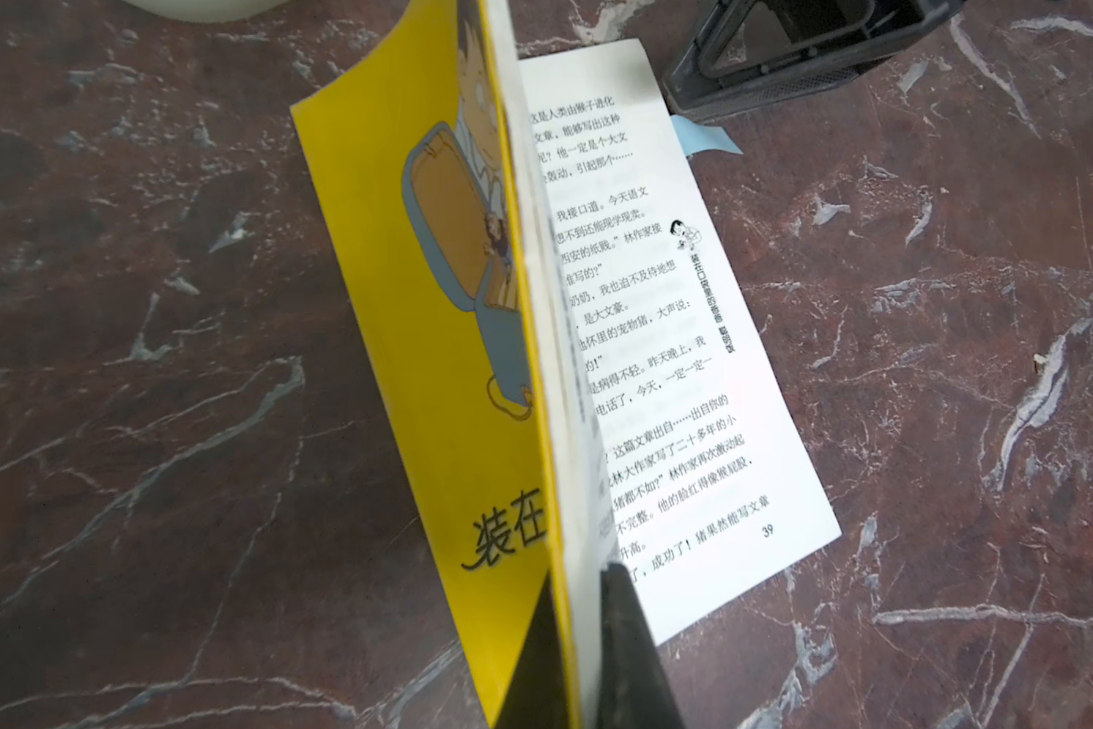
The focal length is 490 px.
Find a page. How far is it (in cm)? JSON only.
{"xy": [719, 502], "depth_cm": 19.6}
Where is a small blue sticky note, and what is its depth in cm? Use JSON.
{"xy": [695, 136], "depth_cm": 23.4}
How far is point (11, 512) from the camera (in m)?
0.14
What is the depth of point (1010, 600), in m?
0.23
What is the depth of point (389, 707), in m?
0.16
